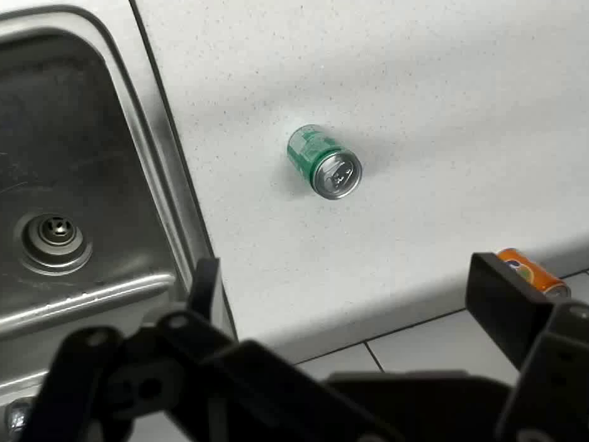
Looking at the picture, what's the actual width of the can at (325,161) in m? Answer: 0.052
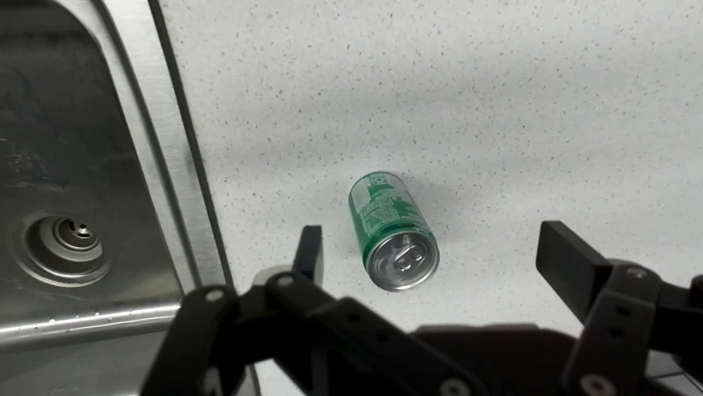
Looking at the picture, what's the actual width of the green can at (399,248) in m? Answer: 0.052
